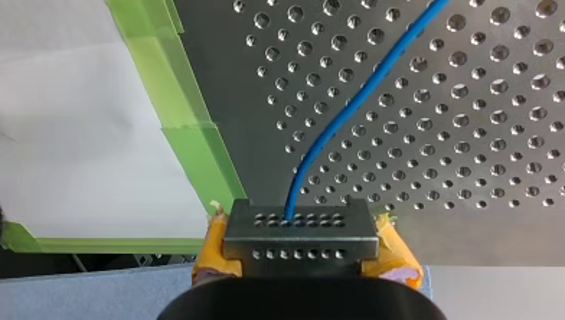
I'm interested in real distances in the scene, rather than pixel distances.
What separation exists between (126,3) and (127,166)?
0.147m

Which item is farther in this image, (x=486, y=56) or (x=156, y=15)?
(x=156, y=15)

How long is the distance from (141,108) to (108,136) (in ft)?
0.164

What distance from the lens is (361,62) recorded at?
251mm

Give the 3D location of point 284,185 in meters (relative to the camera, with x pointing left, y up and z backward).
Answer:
(-0.002, -0.019, -0.332)

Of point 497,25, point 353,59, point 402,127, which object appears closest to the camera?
point 497,25

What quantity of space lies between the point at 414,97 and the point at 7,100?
1.026 ft

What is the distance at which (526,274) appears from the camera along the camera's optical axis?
33.9cm

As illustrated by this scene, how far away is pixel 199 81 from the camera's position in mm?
287

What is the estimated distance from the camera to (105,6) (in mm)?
269

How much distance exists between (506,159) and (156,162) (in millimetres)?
256

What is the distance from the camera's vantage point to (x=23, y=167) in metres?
0.409

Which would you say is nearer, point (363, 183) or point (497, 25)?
point (497, 25)

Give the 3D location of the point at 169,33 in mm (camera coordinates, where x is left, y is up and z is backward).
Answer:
(69, 77, -269)

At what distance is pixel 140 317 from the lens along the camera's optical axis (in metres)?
0.463

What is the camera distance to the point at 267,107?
28.7 cm

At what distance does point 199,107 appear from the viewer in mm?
302
